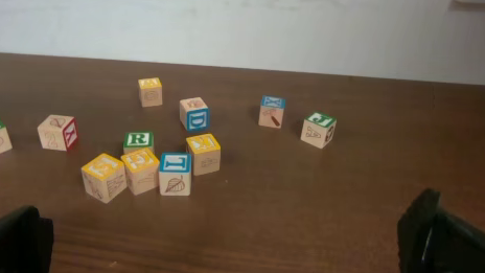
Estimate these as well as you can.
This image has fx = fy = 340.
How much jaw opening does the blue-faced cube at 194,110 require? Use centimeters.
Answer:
roughly 3.8cm
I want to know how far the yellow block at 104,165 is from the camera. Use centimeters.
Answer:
It's roughly 33.2cm from the lens.
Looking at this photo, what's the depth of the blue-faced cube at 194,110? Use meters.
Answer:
Depth: 0.437m.
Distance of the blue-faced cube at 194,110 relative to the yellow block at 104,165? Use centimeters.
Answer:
About 14.5cm, straight-line.
